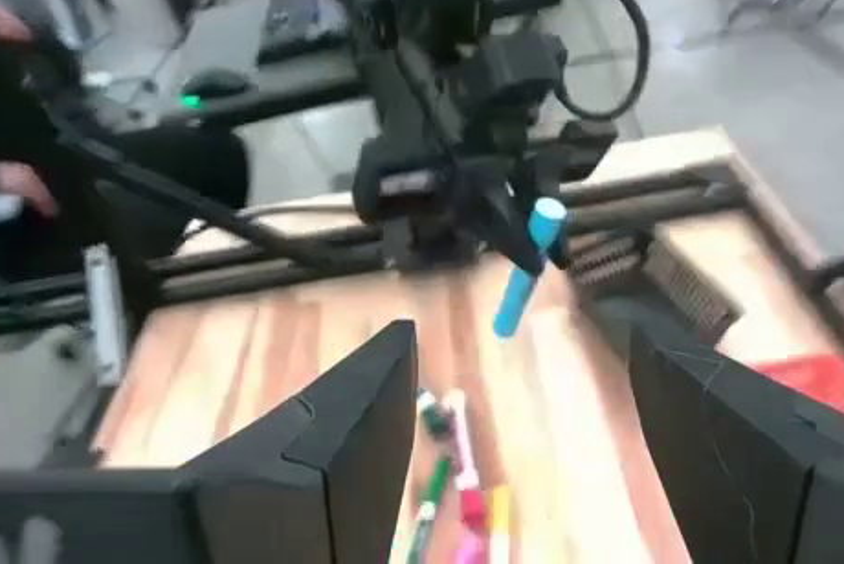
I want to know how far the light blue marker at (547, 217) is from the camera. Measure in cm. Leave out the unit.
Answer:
35.6
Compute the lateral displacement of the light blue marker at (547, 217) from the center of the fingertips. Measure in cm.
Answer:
right 3.8
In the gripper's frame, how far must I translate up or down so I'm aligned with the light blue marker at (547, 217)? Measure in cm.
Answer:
down 5.9
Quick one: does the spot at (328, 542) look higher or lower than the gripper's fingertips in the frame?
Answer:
lower
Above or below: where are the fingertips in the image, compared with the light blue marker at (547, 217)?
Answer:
below
